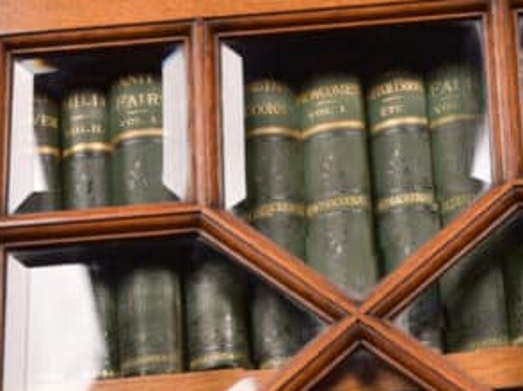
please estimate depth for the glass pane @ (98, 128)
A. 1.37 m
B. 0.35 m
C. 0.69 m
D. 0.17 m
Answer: A.
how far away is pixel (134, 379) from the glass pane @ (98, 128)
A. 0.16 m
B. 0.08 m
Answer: A.
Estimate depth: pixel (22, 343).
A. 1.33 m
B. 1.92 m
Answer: A.
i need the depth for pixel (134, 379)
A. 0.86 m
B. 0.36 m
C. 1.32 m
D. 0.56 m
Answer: C.
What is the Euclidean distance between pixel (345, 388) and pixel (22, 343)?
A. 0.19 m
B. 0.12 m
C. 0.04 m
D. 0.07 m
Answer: A.
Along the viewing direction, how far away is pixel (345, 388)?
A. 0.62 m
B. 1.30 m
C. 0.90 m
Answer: B.
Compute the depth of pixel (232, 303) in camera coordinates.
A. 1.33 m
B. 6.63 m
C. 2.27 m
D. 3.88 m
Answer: A.
